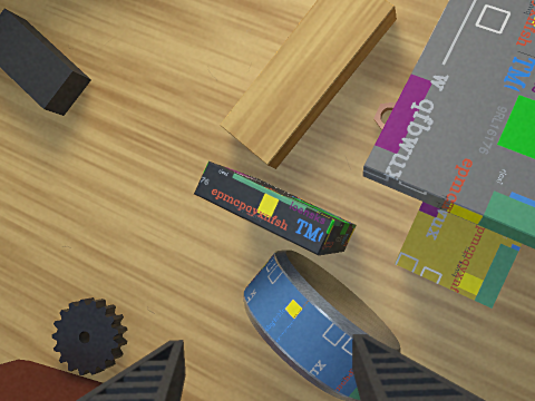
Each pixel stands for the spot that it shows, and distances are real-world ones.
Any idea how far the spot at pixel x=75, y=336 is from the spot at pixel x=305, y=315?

185 mm.

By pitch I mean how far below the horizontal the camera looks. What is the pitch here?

75°.

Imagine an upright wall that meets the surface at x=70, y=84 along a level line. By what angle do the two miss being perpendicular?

89°.

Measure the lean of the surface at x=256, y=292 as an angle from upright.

38°.

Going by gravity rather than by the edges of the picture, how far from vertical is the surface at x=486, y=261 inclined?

90°.

